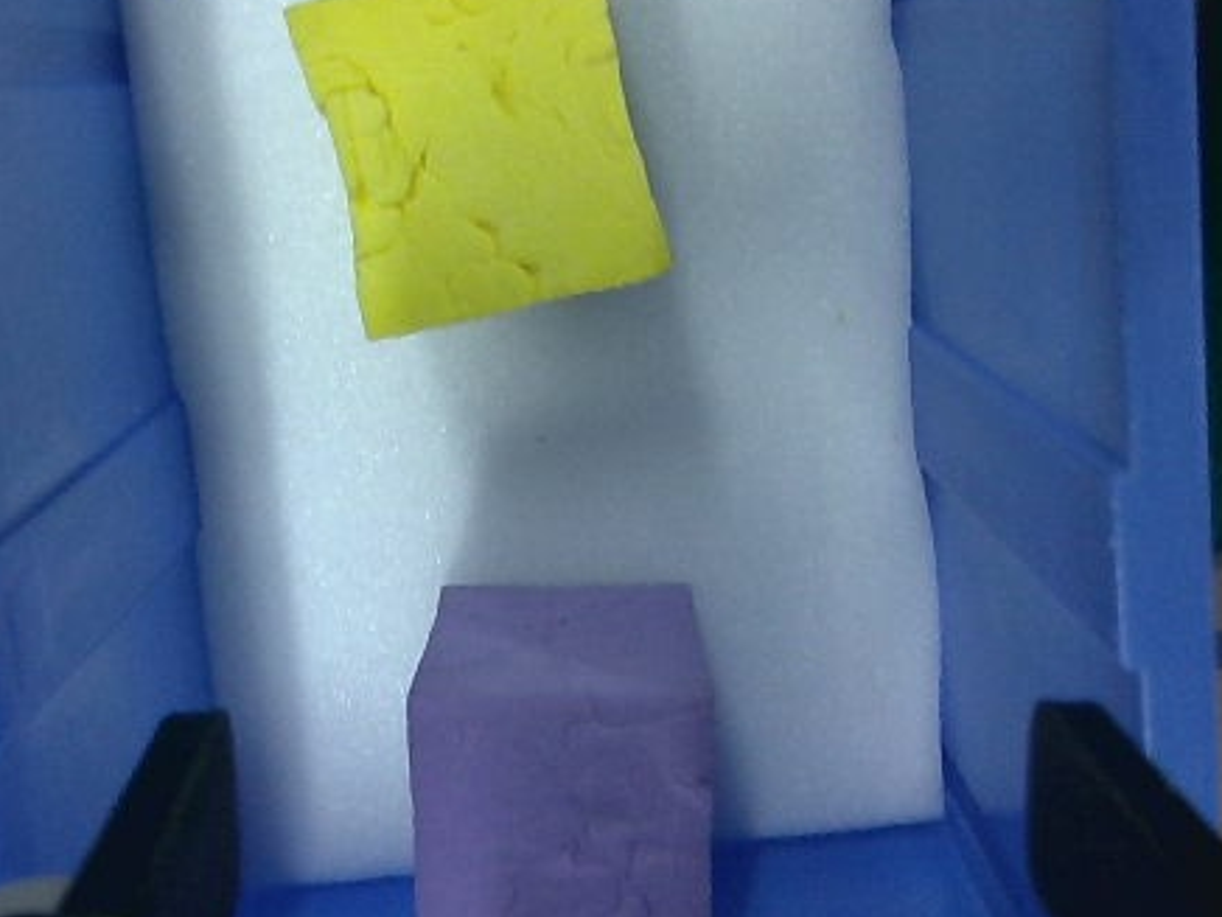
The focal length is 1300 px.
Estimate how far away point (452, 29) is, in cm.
23.2
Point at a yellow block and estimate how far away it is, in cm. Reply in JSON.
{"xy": [466, 88], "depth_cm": 23.3}
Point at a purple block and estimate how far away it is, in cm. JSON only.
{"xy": [559, 708], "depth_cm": 24.6}
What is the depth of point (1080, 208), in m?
0.20
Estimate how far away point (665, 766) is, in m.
0.25
